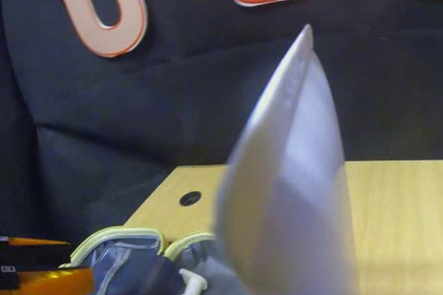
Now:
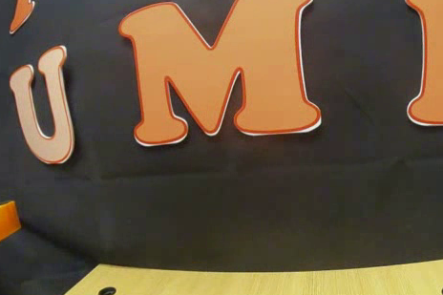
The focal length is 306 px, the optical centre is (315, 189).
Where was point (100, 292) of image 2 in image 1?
[181, 200]
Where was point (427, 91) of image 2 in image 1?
out of view
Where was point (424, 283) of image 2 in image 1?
out of view
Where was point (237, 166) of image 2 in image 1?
[371, 28]
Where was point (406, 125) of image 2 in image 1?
out of view
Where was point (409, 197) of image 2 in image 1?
out of view
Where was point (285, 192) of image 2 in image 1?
[434, 62]
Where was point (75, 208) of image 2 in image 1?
[152, 103]
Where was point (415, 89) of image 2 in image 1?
out of view
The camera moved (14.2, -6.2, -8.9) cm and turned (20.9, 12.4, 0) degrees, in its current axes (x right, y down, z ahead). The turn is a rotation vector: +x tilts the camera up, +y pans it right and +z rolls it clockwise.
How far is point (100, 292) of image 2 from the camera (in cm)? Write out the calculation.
Same point in image 1: (181, 200)
Lens distortion: too large to triangulate
Depth ≈ 63.7 cm
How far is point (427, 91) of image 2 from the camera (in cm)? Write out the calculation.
Same point in image 1: out of view, so can't triangulate
Depth ≈ 48.5 cm
